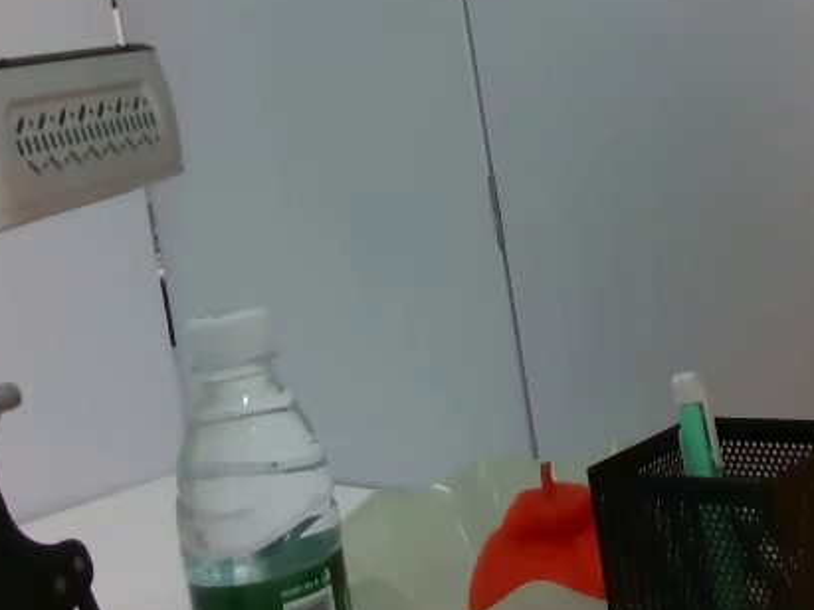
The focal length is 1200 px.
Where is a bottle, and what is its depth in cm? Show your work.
Position in the image: (260, 523)
Edges: (177, 506), (332, 484)
Apparent size = √((332 - 177)² + (506 - 484)²) = 157 px
True size ≈ 5.9 cm
Depth = focal length · true size / apparent size = 1200 · 5.9 / 157 = 45.1 cm
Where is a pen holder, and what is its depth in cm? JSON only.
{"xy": [717, 567], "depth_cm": 39.4}
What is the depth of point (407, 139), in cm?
79.2
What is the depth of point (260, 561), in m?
0.450
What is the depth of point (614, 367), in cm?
69.8
